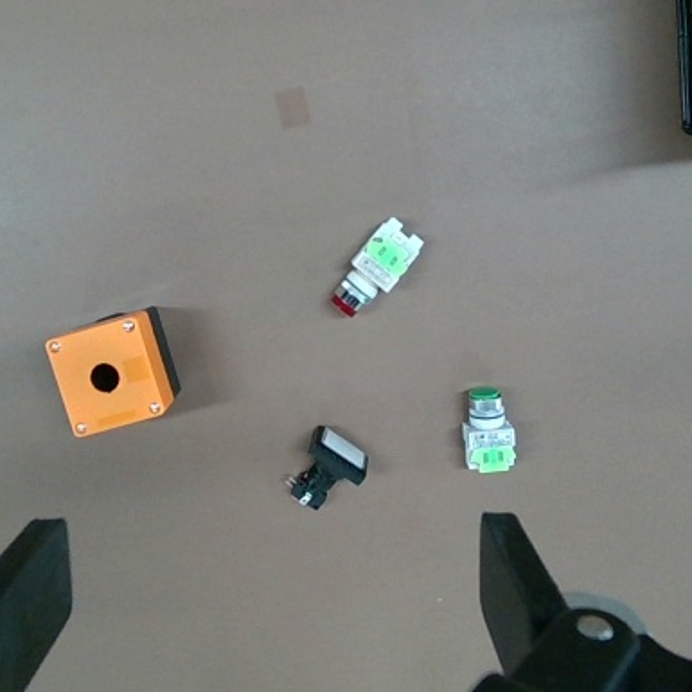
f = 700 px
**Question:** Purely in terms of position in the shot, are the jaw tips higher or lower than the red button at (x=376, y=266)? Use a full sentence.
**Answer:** In the shot, the jaw tips appear lower than the red button at (x=376, y=266).

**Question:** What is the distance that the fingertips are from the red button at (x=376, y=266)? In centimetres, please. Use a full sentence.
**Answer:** From the fingertips, the distance to the red button at (x=376, y=266) comes to 38.7 centimetres.

